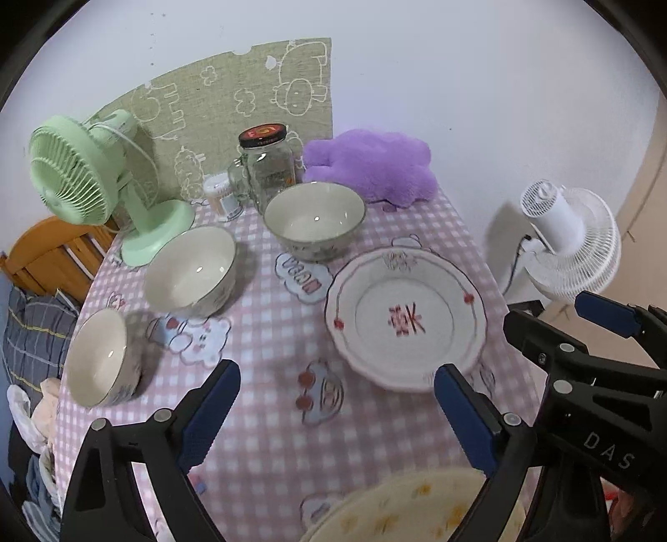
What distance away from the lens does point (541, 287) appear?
444mm

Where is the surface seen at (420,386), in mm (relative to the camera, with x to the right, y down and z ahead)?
(75, 86, 211)

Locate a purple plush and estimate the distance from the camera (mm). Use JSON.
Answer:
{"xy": [371, 167], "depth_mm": 361}

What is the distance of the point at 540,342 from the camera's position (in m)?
0.085

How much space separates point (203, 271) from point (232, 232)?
0.344 ft

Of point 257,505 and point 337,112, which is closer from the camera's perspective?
point 257,505

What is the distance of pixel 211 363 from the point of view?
0.260m

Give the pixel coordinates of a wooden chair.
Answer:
(46, 254)

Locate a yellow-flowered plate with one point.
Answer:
[400,513]

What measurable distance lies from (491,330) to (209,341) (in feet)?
1.124

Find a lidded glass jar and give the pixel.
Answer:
[269,167]

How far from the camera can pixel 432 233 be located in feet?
1.216

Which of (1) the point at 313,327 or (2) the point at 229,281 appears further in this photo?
(1) the point at 313,327

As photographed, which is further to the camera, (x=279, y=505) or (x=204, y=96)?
(x=204, y=96)

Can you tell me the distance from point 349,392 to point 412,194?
317 millimetres

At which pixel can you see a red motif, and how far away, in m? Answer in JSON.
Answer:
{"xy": [407, 321], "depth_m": 0.281}

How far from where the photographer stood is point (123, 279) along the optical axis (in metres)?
0.339

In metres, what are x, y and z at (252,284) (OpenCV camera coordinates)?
(-0.109, -0.008, 0.324)

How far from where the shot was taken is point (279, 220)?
0.319 m

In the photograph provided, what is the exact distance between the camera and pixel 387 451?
0.205 metres

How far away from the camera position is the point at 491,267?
0.753 meters

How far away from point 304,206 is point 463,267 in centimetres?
23.9

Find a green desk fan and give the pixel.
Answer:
[84,184]
